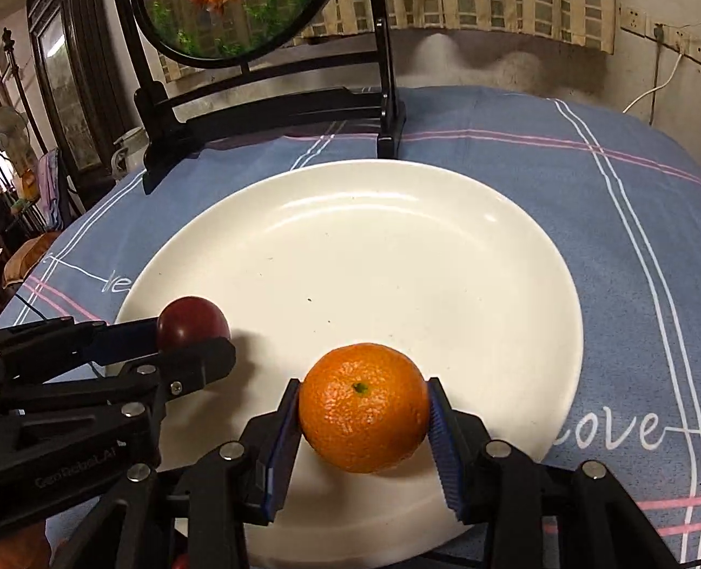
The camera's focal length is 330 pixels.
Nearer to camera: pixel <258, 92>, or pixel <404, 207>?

pixel <404, 207>

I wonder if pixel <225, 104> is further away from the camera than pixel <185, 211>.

yep

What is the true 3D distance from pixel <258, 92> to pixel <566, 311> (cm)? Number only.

119.1

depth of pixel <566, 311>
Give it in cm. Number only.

12.5

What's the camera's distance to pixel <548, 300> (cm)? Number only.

13.8

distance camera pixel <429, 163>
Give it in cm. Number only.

28.4

